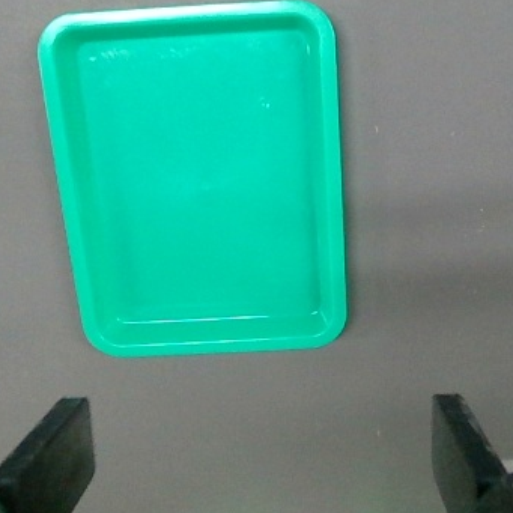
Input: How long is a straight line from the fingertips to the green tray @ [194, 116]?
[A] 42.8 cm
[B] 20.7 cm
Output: A
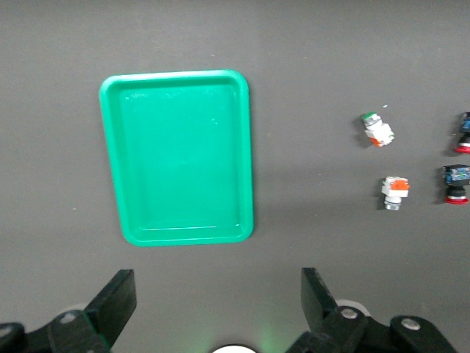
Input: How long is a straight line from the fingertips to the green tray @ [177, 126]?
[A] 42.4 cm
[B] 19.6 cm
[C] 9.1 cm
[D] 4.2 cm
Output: A
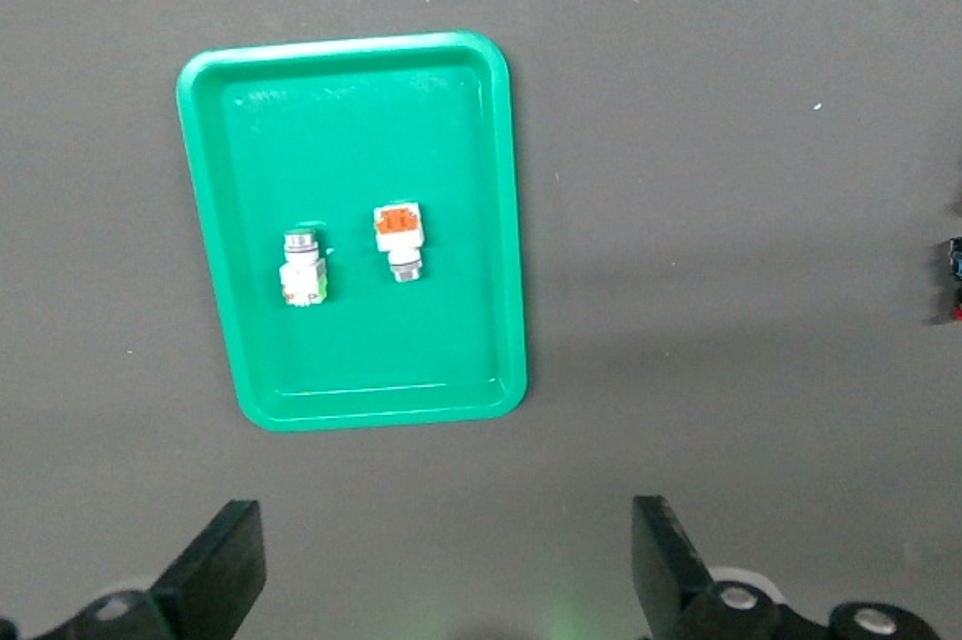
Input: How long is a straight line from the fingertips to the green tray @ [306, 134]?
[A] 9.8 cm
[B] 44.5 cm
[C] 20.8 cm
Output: B
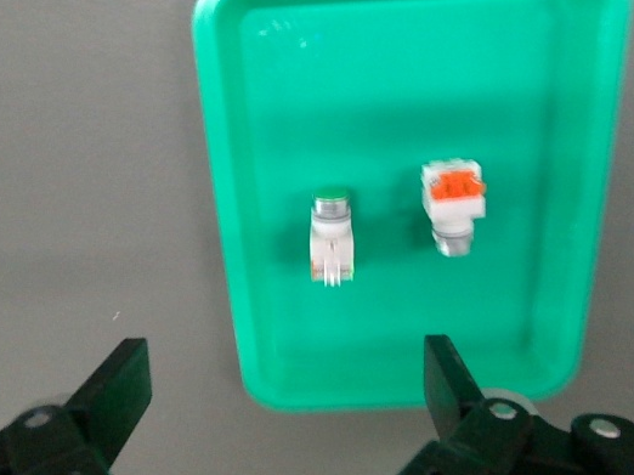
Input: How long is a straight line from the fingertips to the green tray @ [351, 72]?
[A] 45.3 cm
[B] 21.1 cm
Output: B
